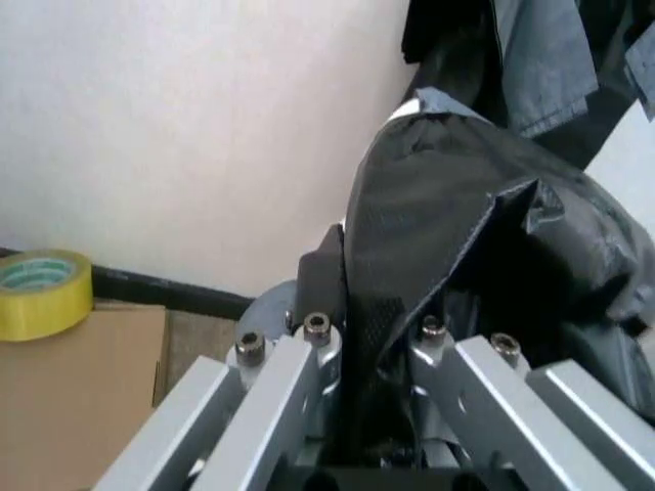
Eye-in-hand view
Query: How far into the scene is the point at (247, 232), counting from the camera? Measure in millimetres.
Result: 475 mm
Query: What's the z-distance of the point at (374, 192) from the camera? Measure in millimetres.
Result: 117 mm
Query: Tell me the distance from the viewpoint to the point at (282, 58). Measure in millimetres.
Result: 350 mm
Query: If I'm looking through this camera, how far away is the point at (116, 166)? Measure in millimetres.
Result: 411 mm
Query: How far back from the lens is the point at (89, 389)? Measure in millimetres.
Result: 410 mm
Query: Checking: how far is the point at (637, 168) from my camera right now? Measure in millimetres.
Result: 433 mm
Query: I need the actual distance from the point at (620, 175) to the point at (282, 58), not the on-screen one. Measure in millimetres.
Result: 452 mm
